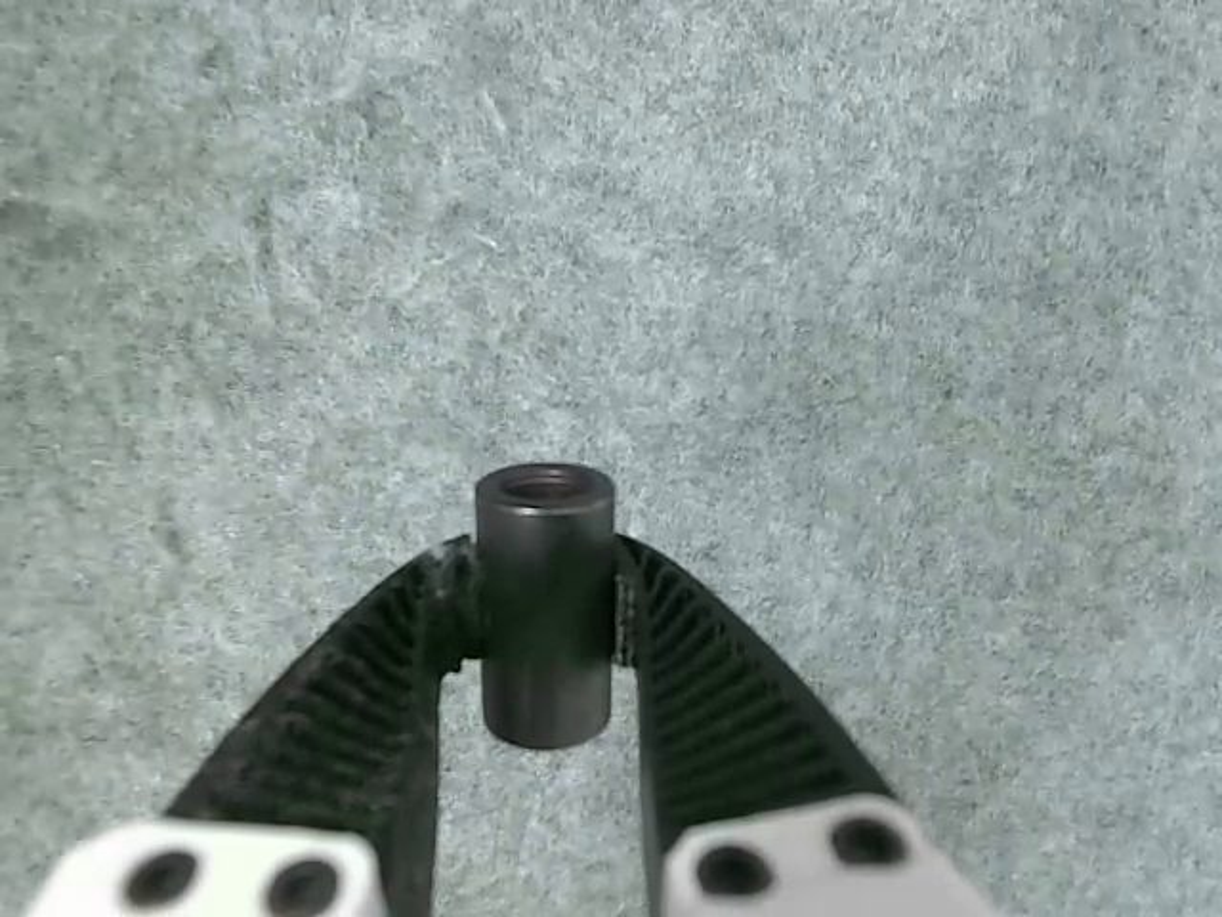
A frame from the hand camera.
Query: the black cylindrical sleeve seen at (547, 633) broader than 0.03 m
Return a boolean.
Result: False
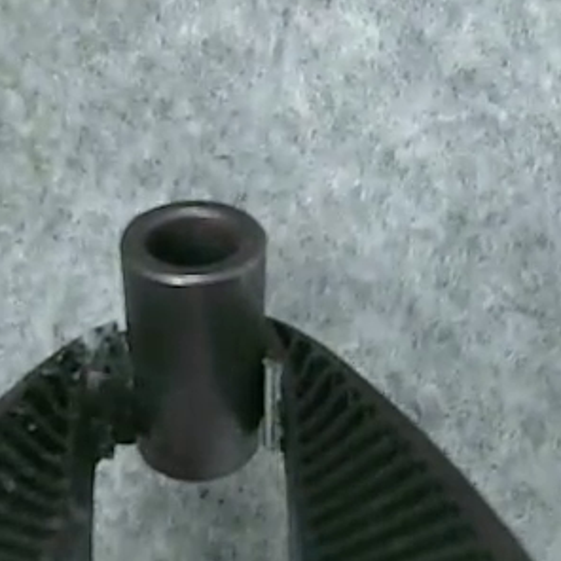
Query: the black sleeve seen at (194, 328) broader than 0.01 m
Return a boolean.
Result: True
